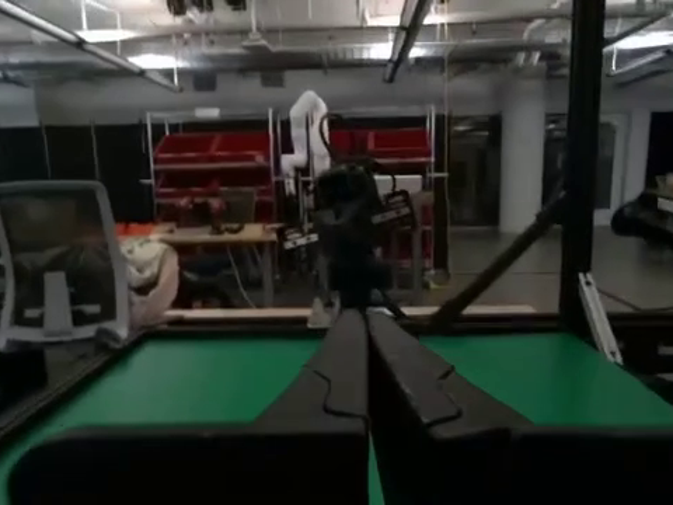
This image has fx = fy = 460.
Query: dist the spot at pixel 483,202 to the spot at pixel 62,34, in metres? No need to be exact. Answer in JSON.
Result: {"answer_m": 4.59}
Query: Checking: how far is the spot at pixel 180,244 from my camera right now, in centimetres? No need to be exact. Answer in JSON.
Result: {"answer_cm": 302}
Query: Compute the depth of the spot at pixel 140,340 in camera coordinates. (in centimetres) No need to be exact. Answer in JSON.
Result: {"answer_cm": 79}
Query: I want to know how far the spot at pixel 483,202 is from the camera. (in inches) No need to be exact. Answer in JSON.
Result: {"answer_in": 205}
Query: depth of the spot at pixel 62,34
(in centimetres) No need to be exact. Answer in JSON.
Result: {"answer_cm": 420}
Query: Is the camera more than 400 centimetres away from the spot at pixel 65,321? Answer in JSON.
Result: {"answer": false}
